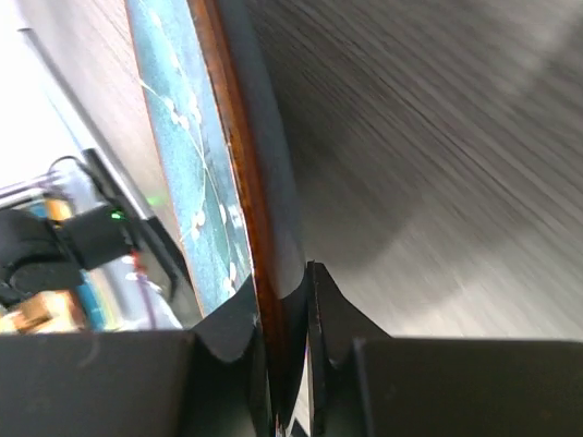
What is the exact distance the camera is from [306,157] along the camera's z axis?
188 mm

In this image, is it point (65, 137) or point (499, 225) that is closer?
point (499, 225)

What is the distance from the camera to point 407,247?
0.162 meters

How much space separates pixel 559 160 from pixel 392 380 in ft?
0.322

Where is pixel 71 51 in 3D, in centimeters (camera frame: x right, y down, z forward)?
(-21.5, -16.3, 41.6)

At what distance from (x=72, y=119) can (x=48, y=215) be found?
271 mm

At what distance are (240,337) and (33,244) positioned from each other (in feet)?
1.315

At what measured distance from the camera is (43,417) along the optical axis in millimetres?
30

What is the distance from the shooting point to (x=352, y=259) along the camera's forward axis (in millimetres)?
193

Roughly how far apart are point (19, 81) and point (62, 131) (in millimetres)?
104

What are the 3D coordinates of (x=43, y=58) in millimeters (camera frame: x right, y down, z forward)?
(-306, -198, 527)

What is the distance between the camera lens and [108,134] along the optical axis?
0.433m

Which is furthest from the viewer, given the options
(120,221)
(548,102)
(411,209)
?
(120,221)

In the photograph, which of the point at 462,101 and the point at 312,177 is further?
the point at 312,177

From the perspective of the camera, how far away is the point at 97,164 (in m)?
0.497

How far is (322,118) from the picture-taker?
0.170 m

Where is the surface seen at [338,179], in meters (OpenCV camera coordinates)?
(0.020, -0.016, 0.177)

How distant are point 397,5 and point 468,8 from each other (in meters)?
0.023

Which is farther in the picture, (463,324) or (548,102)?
(463,324)

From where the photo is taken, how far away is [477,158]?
4.84 inches

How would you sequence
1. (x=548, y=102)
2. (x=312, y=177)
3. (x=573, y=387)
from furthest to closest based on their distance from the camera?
(x=312, y=177)
(x=548, y=102)
(x=573, y=387)

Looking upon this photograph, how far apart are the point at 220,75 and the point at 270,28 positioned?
4.02 inches

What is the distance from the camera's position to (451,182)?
134mm
